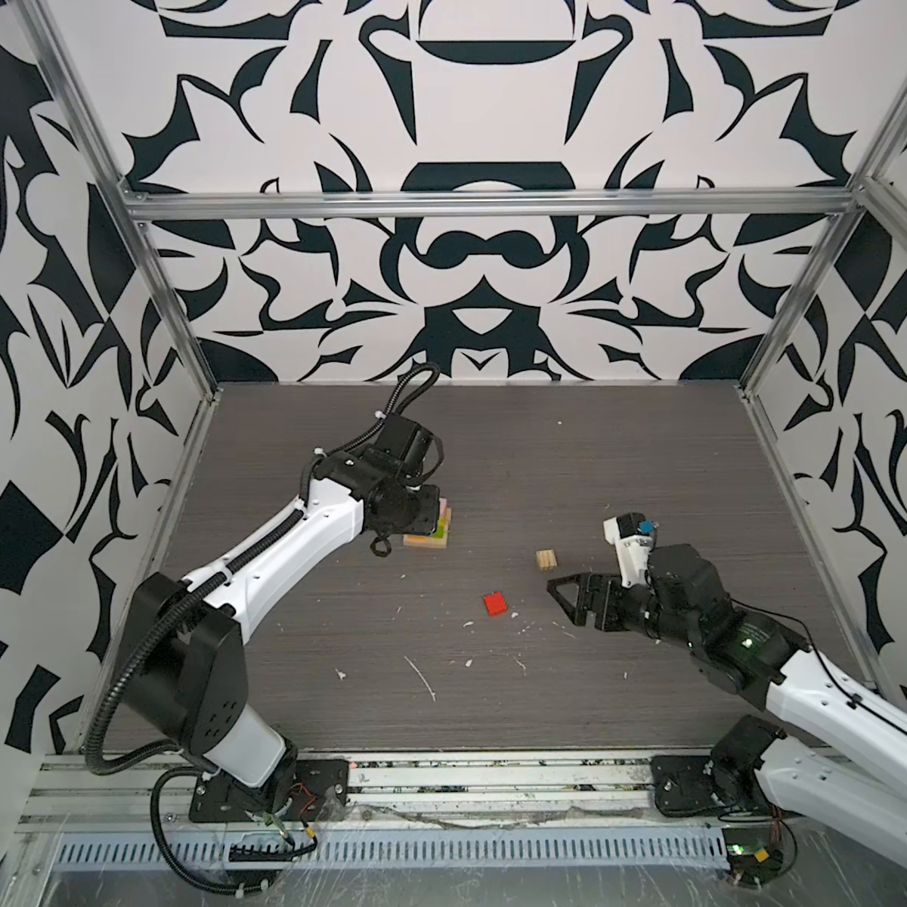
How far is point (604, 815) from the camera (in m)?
0.737
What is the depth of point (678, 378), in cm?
127.1
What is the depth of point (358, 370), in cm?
125.3
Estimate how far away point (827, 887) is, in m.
0.688
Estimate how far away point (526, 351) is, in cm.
122.5
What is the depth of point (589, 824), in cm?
73.1
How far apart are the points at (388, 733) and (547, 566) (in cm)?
35.2
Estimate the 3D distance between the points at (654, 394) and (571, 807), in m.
0.826
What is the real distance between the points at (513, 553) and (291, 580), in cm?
52.6
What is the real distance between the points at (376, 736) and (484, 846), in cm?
19.5
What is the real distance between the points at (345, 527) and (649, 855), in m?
0.570
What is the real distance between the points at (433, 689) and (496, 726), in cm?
10.3
